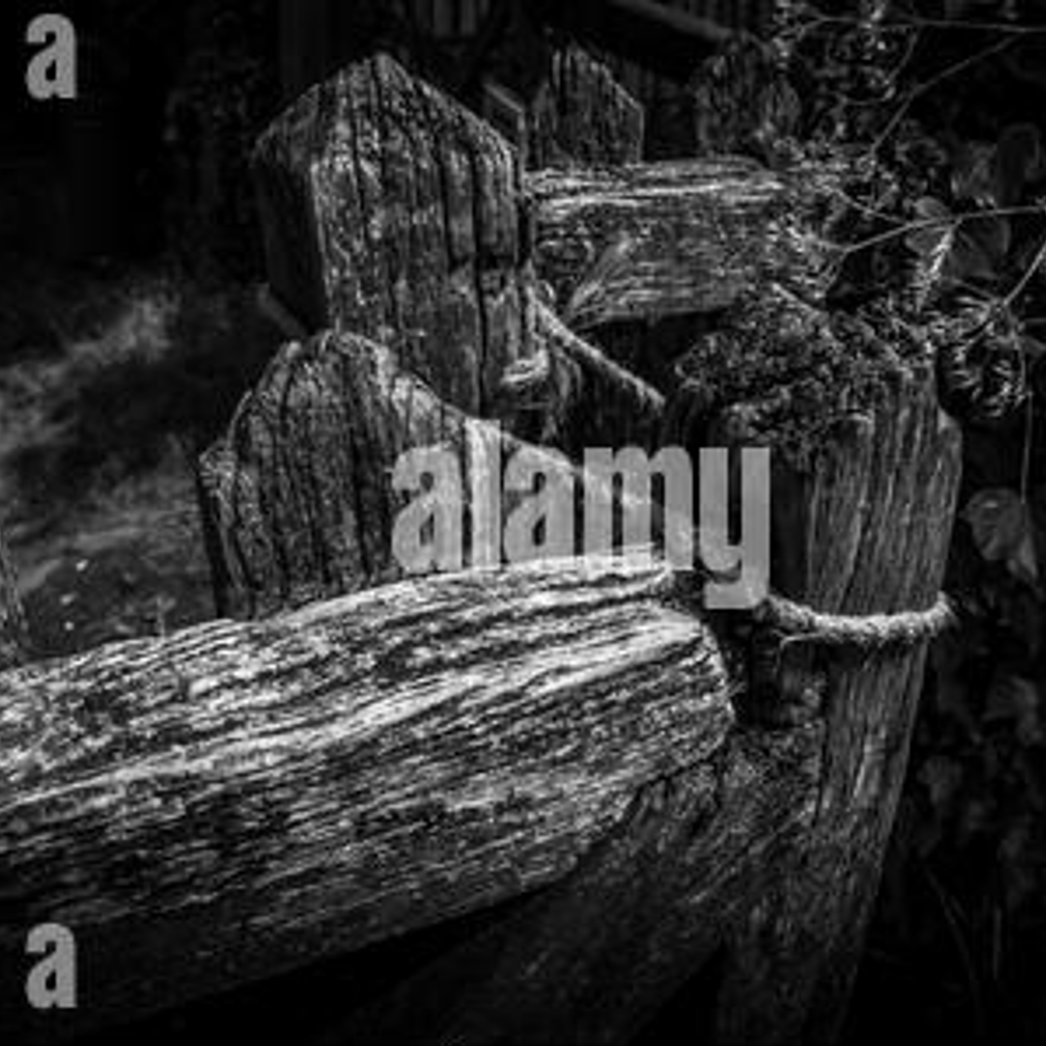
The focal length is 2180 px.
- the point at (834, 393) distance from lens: 104.3 cm.
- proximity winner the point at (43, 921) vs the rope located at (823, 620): The point at (43, 921).
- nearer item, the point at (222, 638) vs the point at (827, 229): The point at (222, 638).
